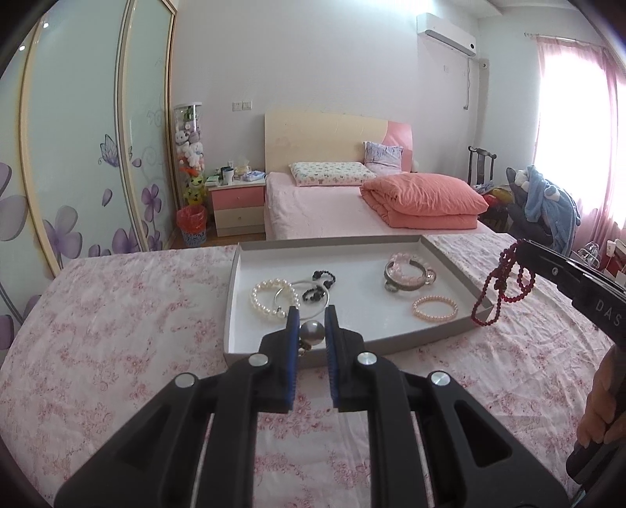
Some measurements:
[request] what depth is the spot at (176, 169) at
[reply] 191.4 centimeters
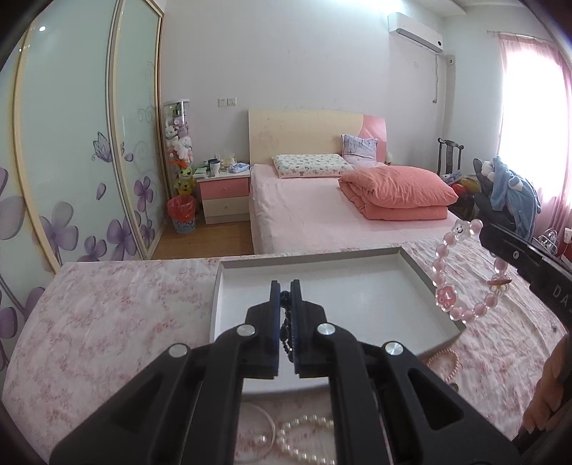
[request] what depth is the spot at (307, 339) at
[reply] 7.5 centimeters
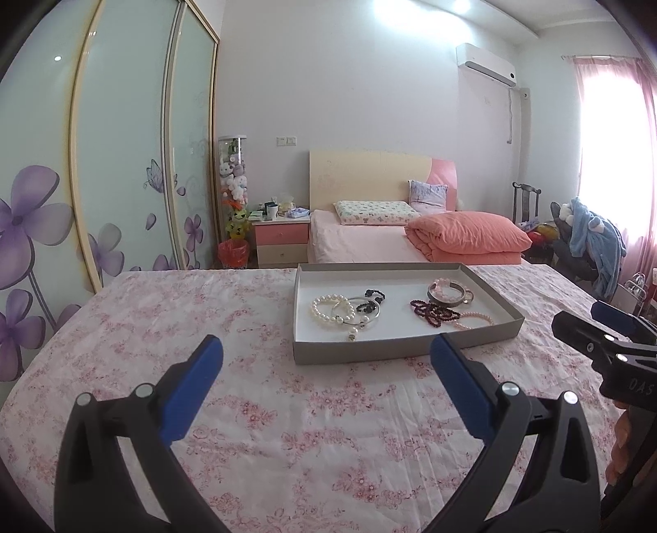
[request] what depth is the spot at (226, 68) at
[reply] 163.9 centimeters
